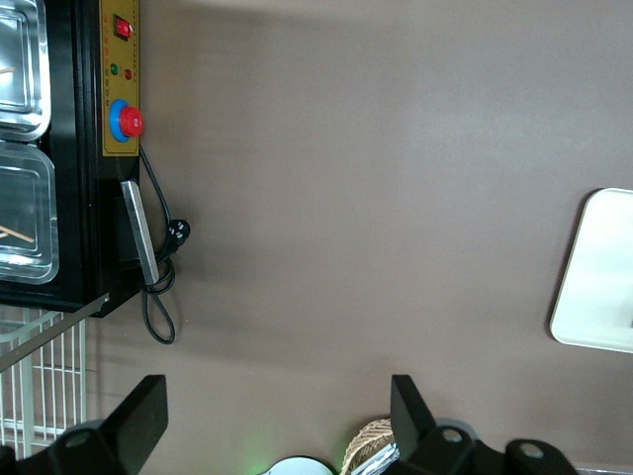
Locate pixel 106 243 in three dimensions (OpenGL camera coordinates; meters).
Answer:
(-0.284, -0.002, -0.509)

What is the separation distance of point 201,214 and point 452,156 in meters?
0.394

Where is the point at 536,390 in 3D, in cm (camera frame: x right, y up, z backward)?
(36.4, -24.7, -63.8)

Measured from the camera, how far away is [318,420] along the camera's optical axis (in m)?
0.679

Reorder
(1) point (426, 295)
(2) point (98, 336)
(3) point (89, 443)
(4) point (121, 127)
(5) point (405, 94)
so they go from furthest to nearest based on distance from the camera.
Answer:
(2) point (98, 336)
(1) point (426, 295)
(5) point (405, 94)
(4) point (121, 127)
(3) point (89, 443)

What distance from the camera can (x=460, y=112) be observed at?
54.9cm

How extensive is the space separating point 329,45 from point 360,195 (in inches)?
8.55

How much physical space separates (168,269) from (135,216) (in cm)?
14.1

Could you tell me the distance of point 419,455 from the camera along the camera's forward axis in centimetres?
8.7

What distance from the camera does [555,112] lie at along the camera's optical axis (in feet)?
1.775

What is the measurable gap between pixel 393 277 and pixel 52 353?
23.98 inches

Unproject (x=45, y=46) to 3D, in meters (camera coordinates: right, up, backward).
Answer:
(-0.309, 0.222, -0.432)

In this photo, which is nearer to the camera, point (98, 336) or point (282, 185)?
point (282, 185)

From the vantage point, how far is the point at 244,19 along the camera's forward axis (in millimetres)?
538

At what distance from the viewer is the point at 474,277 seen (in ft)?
1.974

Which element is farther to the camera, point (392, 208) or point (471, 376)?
point (471, 376)

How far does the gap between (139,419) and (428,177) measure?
0.527 m

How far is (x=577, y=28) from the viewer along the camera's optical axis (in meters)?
0.516

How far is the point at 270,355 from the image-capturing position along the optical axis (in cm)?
65.8

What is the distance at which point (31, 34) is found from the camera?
1.423 feet

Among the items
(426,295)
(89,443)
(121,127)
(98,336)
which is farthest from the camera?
(98,336)

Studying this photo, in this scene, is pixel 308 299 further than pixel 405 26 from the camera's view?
Yes

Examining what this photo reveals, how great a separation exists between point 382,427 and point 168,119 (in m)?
0.614
